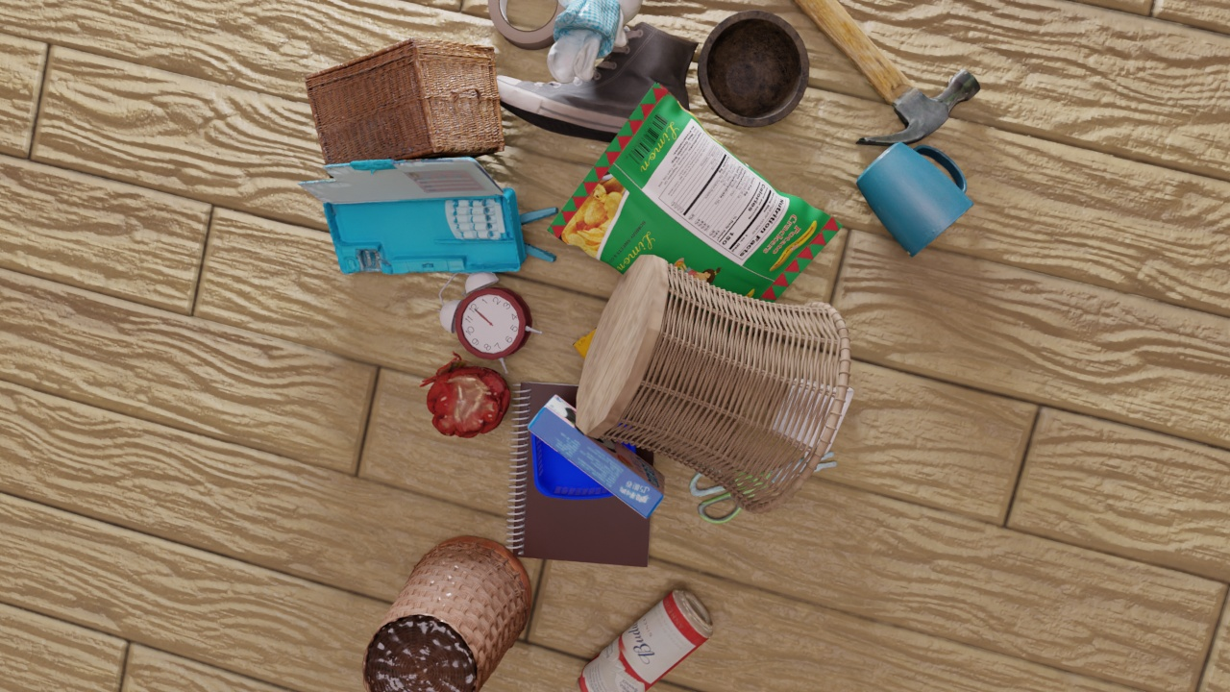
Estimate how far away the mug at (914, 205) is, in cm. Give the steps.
Edge pixels: (884, 151), (949, 227)
True span ≈ 10.8 cm
Apparent span = sqrt((949 - 884)^2 + (227 - 151)^2) = 100 px
Focal length ≈ 880 px
Distance = focal length * true span / apparent span = 880 * 10.8 / 100 = 95.0 cm
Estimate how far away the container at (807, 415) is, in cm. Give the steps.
Edge pixels: (824, 385), (799, 443)
True span ≈ 6.9 cm
Apparent span = sqrt((824 - 799)^2 + (443 - 385)^2) = 63 px
Distance = focal length * true span / apparent span = 880 * 6.9 / 63 = 96.4 cm
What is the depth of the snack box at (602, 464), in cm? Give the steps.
Edge pixels: (537, 411), (660, 502)
True span ≈ 16.0 cm
Apparent span = sqrt((660 - 537)^2 + (502 - 411)^2) = 153 px
Distance = focal length * true span / apparent span = 880 * 16.0 / 153 = 92.0 cm
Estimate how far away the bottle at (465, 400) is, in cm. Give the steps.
Edge pixels: (420, 385), (508, 385)
True span ≈ 10.1 cm
Apparent span = 508 - 420 = 88 px
Distance = focal length * true span / apparent span = 880 * 10.1 / 88 = 101.0 cm
